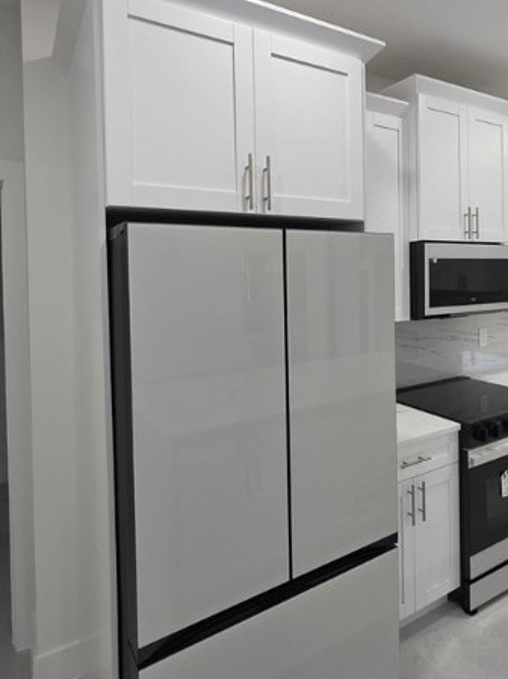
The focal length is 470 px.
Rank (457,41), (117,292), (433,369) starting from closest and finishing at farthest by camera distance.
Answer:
(117,292) → (457,41) → (433,369)

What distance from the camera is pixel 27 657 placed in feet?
8.12

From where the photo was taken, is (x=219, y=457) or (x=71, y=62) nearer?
(x=219, y=457)

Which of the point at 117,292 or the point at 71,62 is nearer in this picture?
the point at 117,292

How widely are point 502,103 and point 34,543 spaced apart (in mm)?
3309

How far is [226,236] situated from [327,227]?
0.60 m

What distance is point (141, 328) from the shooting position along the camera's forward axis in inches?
51.2

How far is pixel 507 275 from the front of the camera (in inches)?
105

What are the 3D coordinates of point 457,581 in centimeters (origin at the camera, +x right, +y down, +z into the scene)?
(102, 117, 240)

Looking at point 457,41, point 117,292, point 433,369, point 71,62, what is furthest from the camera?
point 433,369

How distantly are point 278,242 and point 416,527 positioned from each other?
154 cm

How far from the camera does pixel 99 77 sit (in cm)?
128

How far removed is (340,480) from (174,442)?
2.05 ft

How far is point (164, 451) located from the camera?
1367 millimetres

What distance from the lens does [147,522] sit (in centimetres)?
137

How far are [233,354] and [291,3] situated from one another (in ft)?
5.60

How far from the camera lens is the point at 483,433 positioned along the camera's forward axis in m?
2.25

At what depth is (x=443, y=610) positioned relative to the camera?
2.51 metres

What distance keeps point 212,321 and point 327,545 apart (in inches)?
34.5

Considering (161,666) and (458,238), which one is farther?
(458,238)

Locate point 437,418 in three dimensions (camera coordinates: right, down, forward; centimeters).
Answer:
(95, 39, 238)

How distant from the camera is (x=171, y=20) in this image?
132cm

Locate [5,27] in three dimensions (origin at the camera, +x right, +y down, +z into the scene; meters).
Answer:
(-1.11, -1.41, 2.11)
